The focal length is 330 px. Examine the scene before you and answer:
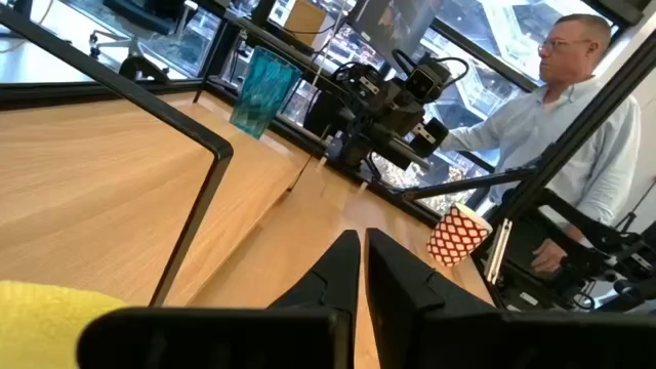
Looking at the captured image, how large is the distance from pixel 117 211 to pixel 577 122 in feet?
2.633

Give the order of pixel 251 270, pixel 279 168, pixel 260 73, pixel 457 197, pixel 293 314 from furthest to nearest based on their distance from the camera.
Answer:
pixel 457 197 → pixel 260 73 → pixel 279 168 → pixel 251 270 → pixel 293 314

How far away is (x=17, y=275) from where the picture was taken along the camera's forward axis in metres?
0.177

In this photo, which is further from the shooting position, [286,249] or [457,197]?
[457,197]

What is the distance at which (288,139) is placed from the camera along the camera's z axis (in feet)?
2.527

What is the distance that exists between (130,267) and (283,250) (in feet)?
0.639

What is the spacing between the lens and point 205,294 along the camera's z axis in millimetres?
281

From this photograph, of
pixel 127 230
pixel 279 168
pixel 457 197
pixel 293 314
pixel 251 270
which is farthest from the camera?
pixel 457 197

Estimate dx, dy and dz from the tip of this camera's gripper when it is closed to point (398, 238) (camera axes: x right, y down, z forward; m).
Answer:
(0.115, 0.075, 0.509)

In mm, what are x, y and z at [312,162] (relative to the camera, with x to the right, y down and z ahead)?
(-40, -55, 712)

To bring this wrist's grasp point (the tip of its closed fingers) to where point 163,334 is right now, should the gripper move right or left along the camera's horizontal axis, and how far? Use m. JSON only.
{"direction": "left", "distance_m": 0.028}

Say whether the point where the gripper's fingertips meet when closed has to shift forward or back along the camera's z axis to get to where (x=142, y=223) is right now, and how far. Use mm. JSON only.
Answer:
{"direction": "forward", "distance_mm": 143}

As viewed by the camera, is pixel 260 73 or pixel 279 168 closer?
pixel 279 168

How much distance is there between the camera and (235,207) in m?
0.326

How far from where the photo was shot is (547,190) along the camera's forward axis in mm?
738

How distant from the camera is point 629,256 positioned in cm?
70.6

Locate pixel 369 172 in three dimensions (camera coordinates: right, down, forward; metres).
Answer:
(0.090, -0.035, 0.775)

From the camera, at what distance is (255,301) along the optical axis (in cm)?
30.6

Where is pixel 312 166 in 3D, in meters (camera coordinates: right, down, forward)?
(-0.039, -0.044, 0.687)

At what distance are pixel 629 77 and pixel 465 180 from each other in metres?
0.353

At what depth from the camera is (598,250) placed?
0.730 m

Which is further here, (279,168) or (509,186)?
(509,186)

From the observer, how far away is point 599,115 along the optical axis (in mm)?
656

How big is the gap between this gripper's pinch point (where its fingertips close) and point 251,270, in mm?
253

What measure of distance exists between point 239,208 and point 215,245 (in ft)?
0.220

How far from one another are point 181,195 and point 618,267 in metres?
0.884

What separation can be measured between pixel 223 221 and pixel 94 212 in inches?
3.82
